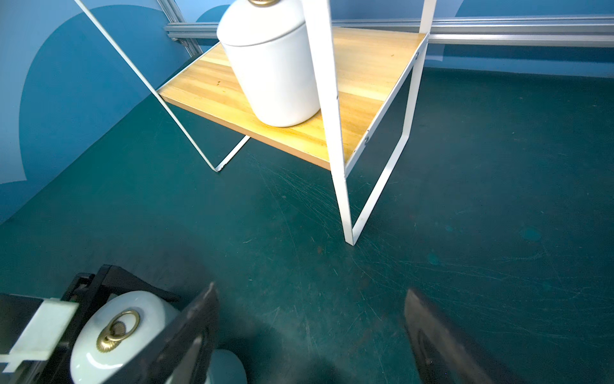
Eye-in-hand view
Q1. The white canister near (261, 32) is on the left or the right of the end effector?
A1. That's left.

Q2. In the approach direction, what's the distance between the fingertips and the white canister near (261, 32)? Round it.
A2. About 4 in, forward only.

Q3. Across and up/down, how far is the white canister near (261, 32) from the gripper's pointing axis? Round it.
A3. It's 1 in to the left and 4 in up.

